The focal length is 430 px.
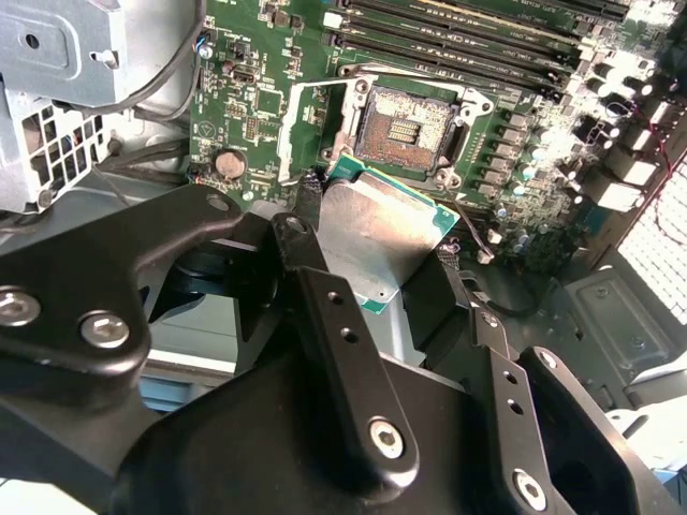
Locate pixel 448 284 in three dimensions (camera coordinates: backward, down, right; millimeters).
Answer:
(-130, 9, 32)

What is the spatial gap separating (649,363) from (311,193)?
221 millimetres

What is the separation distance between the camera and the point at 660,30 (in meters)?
0.248

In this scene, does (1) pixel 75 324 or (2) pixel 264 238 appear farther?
(2) pixel 264 238

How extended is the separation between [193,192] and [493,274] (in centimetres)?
28.3

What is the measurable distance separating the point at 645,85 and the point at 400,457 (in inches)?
11.87

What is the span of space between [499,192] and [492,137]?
0.044 meters

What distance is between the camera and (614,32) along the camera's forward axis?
0.817 feet

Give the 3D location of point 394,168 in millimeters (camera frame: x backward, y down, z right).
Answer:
(-304, -62, 37)

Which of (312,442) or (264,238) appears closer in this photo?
(312,442)

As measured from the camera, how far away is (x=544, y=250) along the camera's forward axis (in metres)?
0.341

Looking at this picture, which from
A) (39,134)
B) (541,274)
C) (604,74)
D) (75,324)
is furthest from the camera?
(541,274)

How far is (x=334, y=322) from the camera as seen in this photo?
0.082 metres

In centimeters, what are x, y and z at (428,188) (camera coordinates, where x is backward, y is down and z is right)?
(-31.2, -4.9, 6.4)

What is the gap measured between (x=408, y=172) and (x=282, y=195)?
95mm

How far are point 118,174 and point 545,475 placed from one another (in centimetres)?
33.7

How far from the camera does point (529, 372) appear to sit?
0.350 feet

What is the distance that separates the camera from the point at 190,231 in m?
0.095

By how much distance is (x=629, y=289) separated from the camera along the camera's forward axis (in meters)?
0.276

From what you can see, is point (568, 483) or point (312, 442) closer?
point (312, 442)

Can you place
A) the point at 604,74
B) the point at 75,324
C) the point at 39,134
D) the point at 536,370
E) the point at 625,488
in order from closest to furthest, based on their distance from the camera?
the point at 75,324 < the point at 625,488 < the point at 536,370 < the point at 39,134 < the point at 604,74

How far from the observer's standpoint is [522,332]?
0.969 feet

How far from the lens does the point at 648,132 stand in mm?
268
